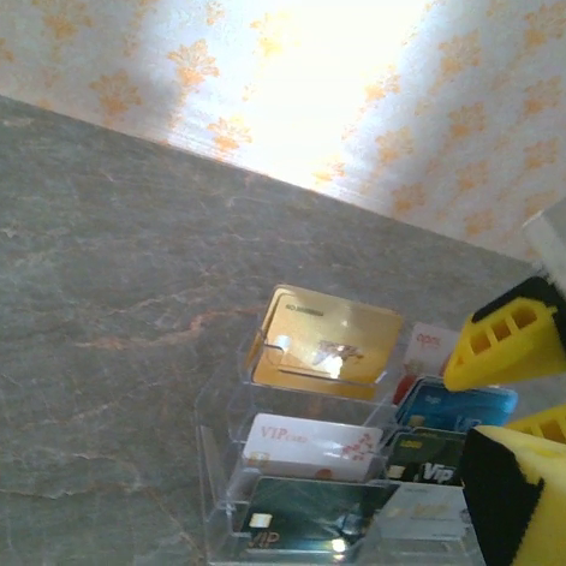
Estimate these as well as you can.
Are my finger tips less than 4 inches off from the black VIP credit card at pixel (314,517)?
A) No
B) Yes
A)
